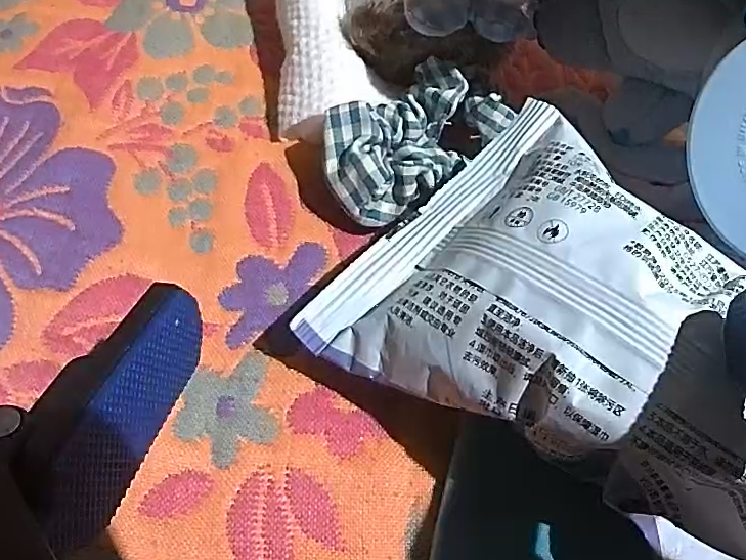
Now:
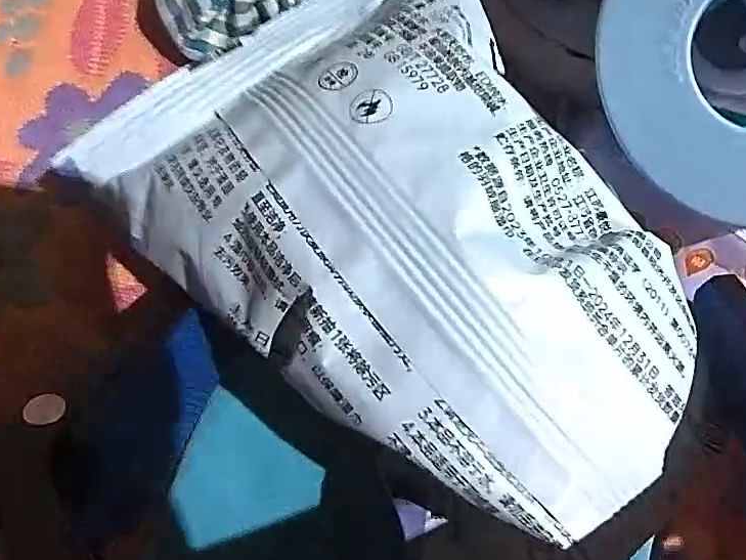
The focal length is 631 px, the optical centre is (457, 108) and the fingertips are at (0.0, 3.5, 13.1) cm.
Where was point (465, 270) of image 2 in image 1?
[653, 317]
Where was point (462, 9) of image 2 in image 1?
[587, 154]
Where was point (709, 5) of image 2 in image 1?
out of view
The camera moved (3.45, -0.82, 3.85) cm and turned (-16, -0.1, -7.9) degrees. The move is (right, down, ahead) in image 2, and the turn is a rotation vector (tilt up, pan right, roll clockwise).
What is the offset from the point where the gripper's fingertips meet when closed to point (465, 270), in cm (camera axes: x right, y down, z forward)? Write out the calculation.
Match in image 1: (653, 317)
Lens distortion: too large to triangulate
Estimated depth ≈ 8.3 cm
Right of the camera = (x − centre x) × depth / focal length = (465 − 457) × 8.3 / 631 = 0.1 cm
Down from the camera = (y − centre y) × depth / focal length = (270 − 108) × 8.3 / 631 = 2.1 cm
Offset = (right, down, depth) − fingertips = (0.1, 2.1, 8.3) − (0.0, 3.5, 13.1) = (0.1, -1.4, -4.8) cm
If I closed now, would that point be between the fingertips? no
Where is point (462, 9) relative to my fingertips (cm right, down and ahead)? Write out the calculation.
Match in image 1: (587, 154)
Lens distortion: small
With the camera's turn undone = (587, 154) rotated by (16, 0.1, 7.9) degrees = (595, -6)
Disparity in x = 595 − 462 = 133 px
Pixels from centre = 595 − 457 = 138 px
Depth = (focal length × move right − pixels from centre × move ahead) / disparity = (631 × 3.45 − 138 × 3.85) / 133 = (2176.95 − 531.3) / 133 = 1645.65 / 133 = 12.4 cm
Right of the camera = (x − centre x) × depth / focal length = (462 − 457) × 12.4 / 631 = 0.1 cm
Down from the camera = (y − centre y) × depth / focal length = (9 − 108) × 12.4 / 631 = -1.9 cm
Offset = (right, down, depth) − fingertips = (0.1, -1.9, 12.4) − (0.0, 3.5, 13.1) = (0.1, -5.4, -0.7) cm
If I closed now, would that point be between the fingertips? no
